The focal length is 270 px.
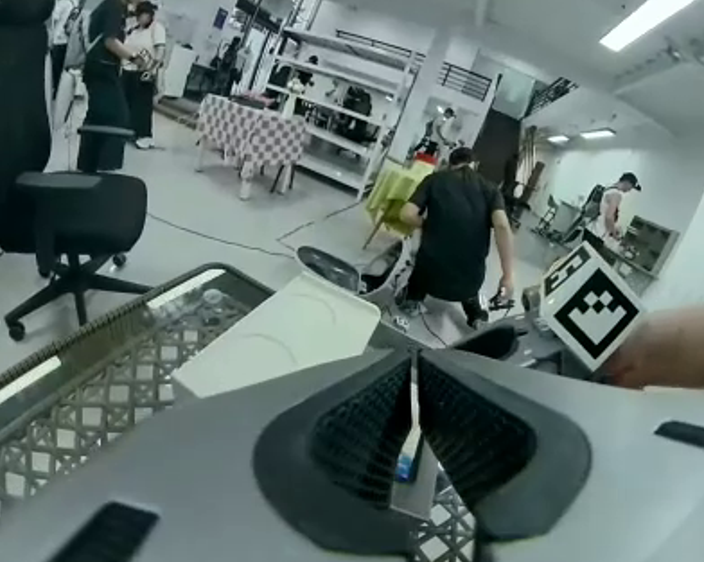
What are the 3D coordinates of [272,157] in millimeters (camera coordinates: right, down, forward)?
(-752, -1064, 2274)

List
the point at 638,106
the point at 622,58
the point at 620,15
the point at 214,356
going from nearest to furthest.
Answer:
the point at 214,356, the point at 620,15, the point at 622,58, the point at 638,106

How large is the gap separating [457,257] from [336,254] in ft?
3.090

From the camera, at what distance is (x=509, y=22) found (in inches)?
77.86

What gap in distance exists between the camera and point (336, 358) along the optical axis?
13.00 inches

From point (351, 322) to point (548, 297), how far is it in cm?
26.0

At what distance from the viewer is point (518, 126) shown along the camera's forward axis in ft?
12.201

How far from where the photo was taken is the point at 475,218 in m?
1.336

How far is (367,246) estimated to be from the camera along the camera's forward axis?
2.297 m

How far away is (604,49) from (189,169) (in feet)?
15.693

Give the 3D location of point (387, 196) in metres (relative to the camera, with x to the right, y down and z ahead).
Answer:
(0.242, -0.609, 1.892)

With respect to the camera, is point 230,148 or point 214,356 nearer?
point 214,356

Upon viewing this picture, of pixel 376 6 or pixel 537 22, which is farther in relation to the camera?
pixel 376 6

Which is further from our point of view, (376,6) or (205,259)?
(376,6)

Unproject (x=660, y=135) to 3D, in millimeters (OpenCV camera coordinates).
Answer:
(4589, -1958, 2011)

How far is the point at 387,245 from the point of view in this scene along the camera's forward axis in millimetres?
2428

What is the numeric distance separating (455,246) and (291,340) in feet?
4.235

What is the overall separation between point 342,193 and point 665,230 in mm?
4239

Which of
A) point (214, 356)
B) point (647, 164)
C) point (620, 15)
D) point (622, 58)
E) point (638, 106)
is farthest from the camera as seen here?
point (647, 164)

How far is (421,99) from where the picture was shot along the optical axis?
2956 millimetres

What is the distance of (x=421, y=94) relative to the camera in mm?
2924

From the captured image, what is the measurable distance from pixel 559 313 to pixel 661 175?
4.680m

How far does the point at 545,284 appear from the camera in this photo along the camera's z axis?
0.204 meters
